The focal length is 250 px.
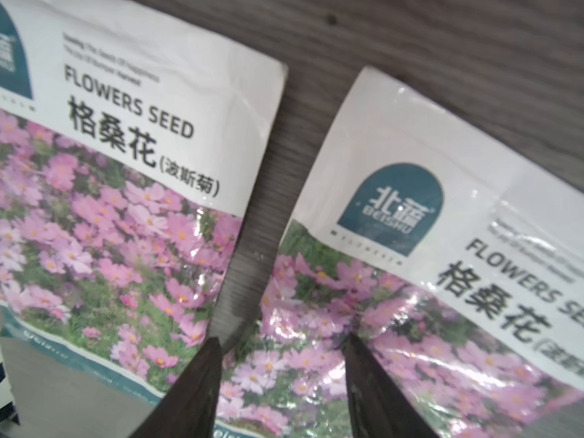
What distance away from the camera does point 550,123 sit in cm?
5.6

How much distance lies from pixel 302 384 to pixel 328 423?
0.02 metres

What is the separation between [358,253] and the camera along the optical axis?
0.239 ft

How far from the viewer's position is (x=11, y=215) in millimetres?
90

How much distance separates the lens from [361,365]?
0.267 ft

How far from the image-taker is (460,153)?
0.06 meters

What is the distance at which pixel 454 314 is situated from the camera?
76 mm

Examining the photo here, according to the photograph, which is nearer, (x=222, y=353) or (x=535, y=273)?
(x=535, y=273)

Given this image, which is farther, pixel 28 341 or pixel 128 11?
pixel 28 341

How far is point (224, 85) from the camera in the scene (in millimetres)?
61

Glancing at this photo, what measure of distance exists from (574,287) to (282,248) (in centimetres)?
7.6

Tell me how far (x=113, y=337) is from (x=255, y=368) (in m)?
0.07

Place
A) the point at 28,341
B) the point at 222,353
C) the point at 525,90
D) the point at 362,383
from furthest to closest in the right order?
the point at 28,341
the point at 222,353
the point at 362,383
the point at 525,90

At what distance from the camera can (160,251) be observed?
8.6cm

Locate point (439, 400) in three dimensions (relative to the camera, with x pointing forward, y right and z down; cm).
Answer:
(8.9, 4.9, 5.7)

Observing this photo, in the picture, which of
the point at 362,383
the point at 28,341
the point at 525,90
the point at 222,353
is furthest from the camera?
the point at 28,341

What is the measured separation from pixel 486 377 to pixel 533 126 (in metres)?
0.07

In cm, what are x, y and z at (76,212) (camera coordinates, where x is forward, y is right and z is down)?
(8.5, -7.7, -0.2)

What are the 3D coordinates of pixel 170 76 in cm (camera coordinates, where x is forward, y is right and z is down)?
(6.2, -3.2, -3.4)

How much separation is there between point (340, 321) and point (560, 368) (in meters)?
0.06

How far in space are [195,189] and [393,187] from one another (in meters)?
0.05

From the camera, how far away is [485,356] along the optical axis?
0.08 metres

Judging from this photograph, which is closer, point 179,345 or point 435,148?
point 435,148
